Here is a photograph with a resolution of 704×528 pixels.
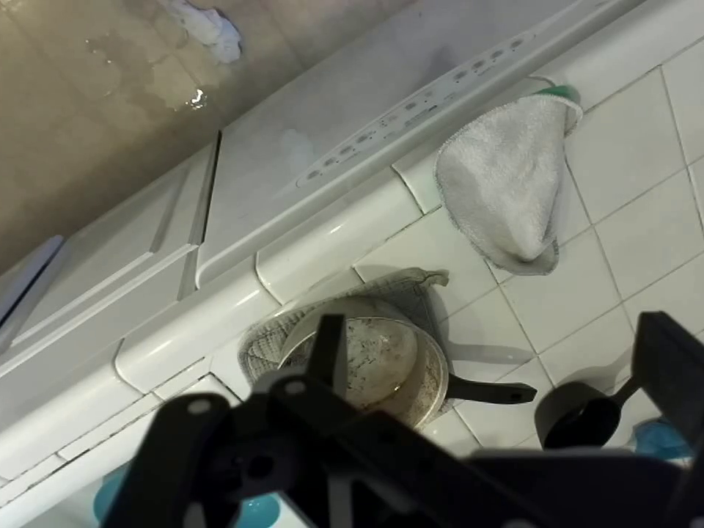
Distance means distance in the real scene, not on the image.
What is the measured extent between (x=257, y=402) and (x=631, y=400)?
65.6cm

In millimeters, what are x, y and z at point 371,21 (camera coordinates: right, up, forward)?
(48, 582, 1295)

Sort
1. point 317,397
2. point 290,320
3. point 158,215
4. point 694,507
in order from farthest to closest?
point 158,215 > point 290,320 > point 317,397 > point 694,507

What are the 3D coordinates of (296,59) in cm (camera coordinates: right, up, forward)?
(-13.2, 49.5, 132.1)

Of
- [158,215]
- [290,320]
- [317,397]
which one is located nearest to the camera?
[317,397]

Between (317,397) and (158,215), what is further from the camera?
(158,215)

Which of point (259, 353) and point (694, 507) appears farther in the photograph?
point (259, 353)

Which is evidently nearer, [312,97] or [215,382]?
[215,382]

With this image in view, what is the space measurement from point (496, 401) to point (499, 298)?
0.105m

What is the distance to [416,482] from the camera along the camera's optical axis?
81 mm

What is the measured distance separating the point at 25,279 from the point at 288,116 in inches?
24.28

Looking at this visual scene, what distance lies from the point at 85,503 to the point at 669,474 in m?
0.859

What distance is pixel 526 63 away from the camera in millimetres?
511

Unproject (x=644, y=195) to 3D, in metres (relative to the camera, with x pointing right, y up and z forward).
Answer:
(0.296, 0.070, 0.525)

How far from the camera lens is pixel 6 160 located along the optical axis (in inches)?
52.64

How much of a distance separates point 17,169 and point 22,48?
28.0 cm

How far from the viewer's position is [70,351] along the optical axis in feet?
2.034

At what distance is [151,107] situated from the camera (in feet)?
4.355

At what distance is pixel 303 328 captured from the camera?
51.2cm

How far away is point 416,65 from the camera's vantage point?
0.776 meters

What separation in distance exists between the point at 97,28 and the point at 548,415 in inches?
48.11

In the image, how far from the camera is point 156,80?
1.302 metres

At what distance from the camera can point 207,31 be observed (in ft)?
4.133
